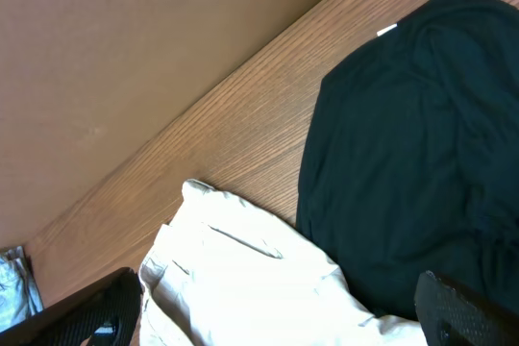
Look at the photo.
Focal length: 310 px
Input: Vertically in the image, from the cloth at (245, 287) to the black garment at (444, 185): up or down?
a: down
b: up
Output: b
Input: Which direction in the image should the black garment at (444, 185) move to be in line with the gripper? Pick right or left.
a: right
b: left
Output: b
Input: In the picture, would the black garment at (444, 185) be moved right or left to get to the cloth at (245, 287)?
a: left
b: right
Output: a
